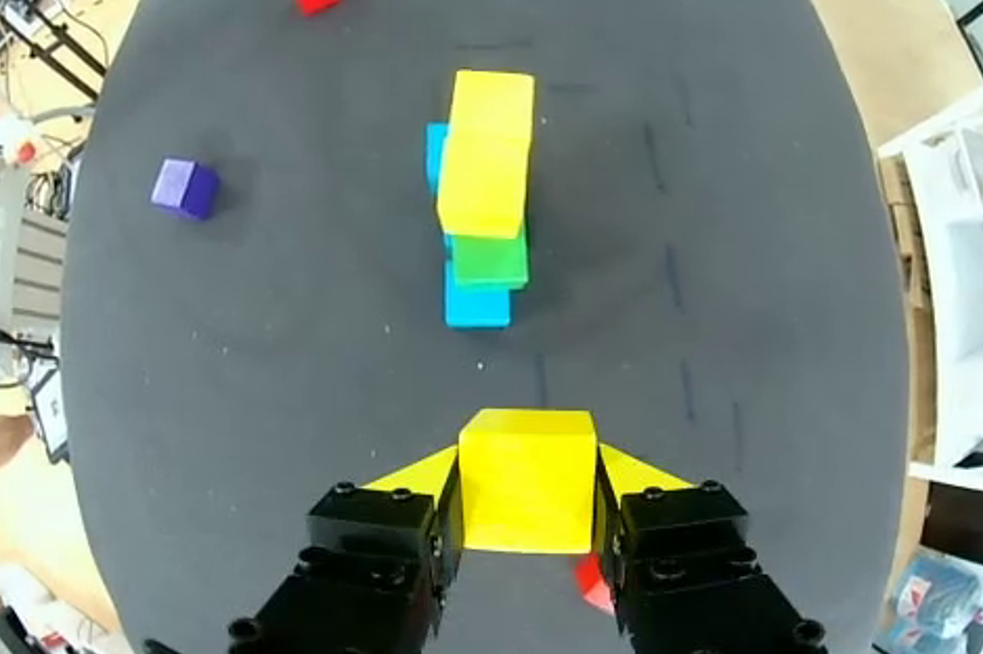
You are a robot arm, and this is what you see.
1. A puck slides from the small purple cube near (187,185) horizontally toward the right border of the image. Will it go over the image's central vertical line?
Yes.
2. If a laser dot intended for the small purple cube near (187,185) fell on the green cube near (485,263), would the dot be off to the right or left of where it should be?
Right.
